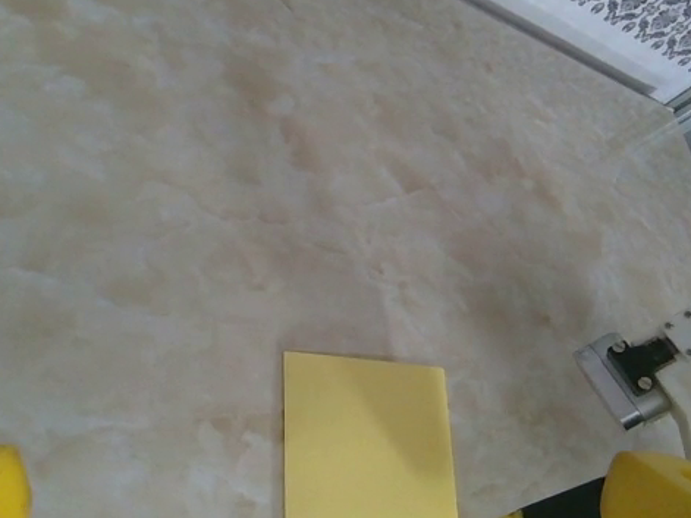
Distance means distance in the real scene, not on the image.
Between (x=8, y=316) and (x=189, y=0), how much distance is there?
24.4 centimetres

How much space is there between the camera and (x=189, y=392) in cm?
26.1

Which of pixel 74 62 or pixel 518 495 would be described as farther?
pixel 518 495

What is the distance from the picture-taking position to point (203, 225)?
30.5 cm

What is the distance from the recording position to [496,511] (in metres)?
0.331

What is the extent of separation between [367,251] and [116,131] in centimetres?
16.2

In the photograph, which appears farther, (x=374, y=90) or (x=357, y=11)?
(x=357, y=11)

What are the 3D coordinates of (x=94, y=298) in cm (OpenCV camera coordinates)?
(-11.4, 1.8, 25.6)

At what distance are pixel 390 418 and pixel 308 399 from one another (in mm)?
52

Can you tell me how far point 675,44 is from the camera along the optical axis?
2.444ft

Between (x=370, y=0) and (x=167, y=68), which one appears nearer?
(x=167, y=68)

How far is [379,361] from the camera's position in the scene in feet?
1.085

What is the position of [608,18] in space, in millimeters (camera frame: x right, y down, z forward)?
(307, -281, 694)

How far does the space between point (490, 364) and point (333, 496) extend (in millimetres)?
151

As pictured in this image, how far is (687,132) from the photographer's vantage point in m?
0.845

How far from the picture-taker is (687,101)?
2.705 ft

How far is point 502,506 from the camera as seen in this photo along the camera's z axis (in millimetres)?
335

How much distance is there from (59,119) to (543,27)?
0.587m

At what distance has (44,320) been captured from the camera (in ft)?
0.784

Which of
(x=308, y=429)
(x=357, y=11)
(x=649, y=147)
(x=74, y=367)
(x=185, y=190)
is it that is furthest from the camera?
(x=649, y=147)

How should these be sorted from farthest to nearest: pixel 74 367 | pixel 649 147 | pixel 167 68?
pixel 649 147 → pixel 167 68 → pixel 74 367

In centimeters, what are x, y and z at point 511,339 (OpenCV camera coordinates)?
(11.4, 5.6, 40.4)

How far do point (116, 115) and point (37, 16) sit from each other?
0.070 meters
